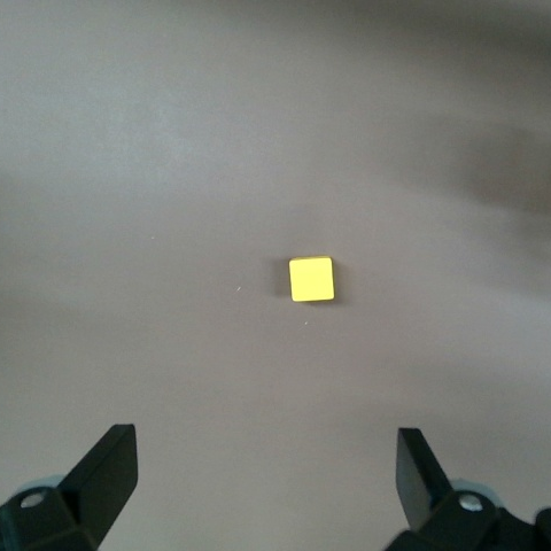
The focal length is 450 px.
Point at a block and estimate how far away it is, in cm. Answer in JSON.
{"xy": [311, 279], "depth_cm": 52.6}
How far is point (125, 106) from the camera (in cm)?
56.2
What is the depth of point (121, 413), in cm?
60.6
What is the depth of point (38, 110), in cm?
56.8
